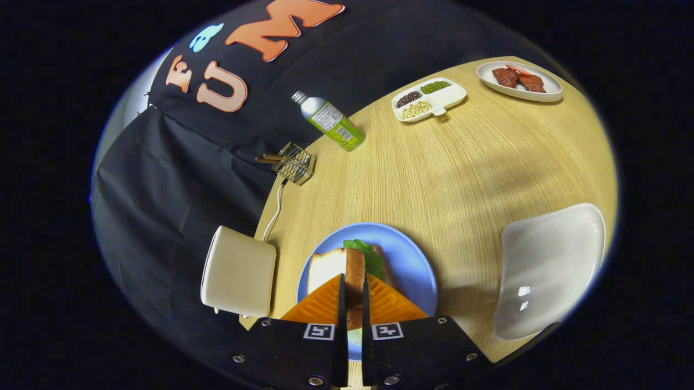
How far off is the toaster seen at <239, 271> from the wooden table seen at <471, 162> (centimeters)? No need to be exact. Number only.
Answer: 45
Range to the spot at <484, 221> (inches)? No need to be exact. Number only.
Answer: 6
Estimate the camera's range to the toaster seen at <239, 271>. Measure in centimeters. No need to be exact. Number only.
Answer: 29
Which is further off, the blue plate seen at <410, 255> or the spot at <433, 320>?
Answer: blue plate seen at <410, 255>
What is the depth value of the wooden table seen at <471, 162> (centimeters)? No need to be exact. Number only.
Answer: 18
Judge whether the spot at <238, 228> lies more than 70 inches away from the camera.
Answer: No
